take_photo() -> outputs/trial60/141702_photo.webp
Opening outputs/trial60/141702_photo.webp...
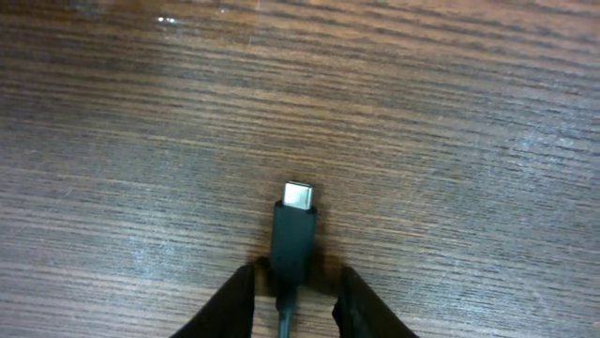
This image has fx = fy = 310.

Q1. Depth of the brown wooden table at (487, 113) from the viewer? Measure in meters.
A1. 0.08

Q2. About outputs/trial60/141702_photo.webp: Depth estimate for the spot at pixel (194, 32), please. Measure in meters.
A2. 0.08

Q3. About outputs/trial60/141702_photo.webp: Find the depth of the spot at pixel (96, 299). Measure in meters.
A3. 0.10

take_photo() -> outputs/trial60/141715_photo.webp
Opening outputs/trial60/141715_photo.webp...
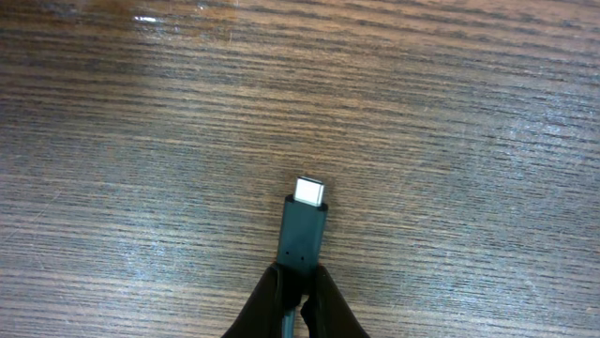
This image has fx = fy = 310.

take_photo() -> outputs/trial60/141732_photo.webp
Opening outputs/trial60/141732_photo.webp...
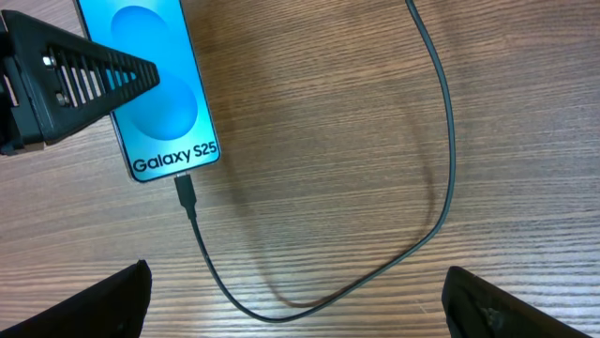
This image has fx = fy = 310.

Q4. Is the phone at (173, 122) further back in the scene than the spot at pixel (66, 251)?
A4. no

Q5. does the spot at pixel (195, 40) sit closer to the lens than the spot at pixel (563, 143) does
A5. no

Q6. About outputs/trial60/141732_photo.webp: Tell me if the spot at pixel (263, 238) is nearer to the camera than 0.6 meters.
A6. yes

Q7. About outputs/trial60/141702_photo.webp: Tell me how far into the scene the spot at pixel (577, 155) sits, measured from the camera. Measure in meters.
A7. 0.08

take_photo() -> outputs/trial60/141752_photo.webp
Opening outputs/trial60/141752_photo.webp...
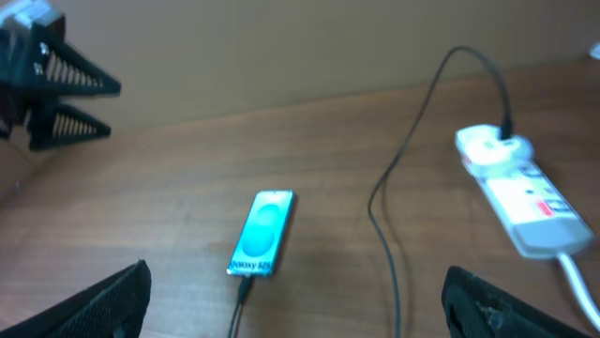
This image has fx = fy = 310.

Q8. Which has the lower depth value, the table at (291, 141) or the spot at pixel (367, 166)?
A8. spot at pixel (367, 166)

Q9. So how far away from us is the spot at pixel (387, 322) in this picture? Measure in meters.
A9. 0.32

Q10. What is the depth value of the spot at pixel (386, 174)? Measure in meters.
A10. 0.47

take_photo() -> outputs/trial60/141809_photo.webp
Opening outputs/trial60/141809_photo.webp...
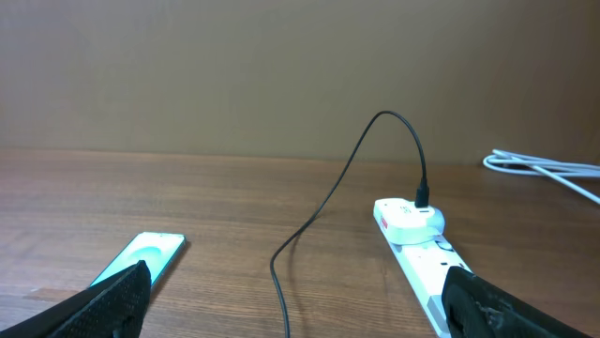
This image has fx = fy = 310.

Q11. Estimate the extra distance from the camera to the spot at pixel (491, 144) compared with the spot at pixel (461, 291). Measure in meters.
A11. 0.51

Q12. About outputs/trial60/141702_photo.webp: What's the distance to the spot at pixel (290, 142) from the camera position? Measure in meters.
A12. 0.08

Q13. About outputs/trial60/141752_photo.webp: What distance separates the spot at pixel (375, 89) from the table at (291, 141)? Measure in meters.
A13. 0.22

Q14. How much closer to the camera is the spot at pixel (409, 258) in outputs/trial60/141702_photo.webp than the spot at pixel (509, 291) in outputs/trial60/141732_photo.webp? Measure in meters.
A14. 0.14

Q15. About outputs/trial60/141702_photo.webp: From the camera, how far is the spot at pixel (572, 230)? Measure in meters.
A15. 0.09

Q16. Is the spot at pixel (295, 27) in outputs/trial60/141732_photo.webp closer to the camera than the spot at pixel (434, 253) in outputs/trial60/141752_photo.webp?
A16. yes

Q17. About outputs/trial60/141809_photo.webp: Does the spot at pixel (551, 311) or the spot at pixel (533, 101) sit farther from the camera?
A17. spot at pixel (533, 101)

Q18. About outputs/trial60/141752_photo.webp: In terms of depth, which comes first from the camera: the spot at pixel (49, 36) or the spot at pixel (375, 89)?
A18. spot at pixel (49, 36)

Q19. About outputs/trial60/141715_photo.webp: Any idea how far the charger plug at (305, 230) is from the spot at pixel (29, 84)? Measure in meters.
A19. 0.08

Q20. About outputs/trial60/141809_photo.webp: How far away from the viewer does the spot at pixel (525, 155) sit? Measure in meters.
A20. 0.59

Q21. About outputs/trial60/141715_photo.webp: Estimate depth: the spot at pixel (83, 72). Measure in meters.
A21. 0.08

